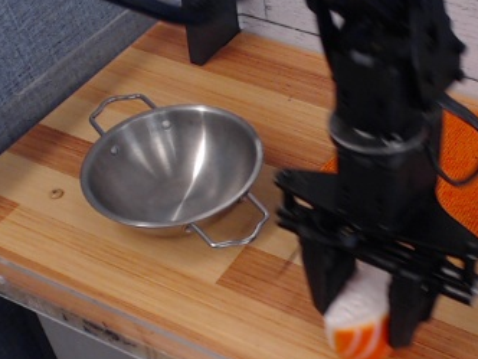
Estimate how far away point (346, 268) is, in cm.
41.9
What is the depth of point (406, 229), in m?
0.37
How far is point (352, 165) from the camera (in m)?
0.35
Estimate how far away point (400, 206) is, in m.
0.36
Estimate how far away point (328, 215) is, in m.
0.39
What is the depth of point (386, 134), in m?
0.34
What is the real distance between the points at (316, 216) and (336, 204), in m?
0.02
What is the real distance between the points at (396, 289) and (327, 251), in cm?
3.8
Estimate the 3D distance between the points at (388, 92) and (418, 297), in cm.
9.5
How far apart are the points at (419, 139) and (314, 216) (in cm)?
7.4
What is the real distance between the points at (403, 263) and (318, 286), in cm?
5.0
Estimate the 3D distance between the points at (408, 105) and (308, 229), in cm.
8.3
